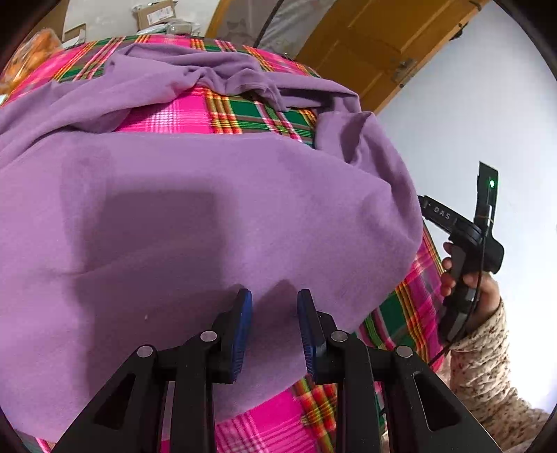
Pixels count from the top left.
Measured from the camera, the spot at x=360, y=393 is 5cm away.
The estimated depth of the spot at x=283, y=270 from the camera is 14cm.
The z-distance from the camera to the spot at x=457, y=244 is 18cm.
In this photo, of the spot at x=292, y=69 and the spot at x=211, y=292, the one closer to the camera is the spot at x=211, y=292.
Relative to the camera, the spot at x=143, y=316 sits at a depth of 10cm.
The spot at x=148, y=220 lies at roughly 11cm from the camera.
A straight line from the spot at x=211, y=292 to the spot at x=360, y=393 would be 9cm long.
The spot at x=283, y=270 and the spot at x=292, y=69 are 50cm apart.
